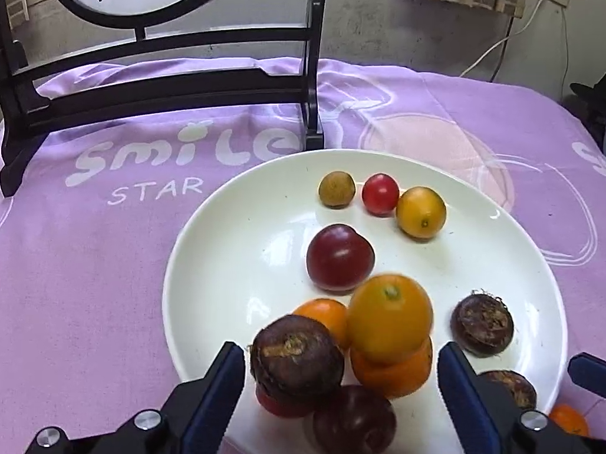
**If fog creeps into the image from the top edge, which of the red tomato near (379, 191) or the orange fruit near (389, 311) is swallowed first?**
the red tomato

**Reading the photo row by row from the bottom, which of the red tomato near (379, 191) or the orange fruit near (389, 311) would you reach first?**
the orange fruit

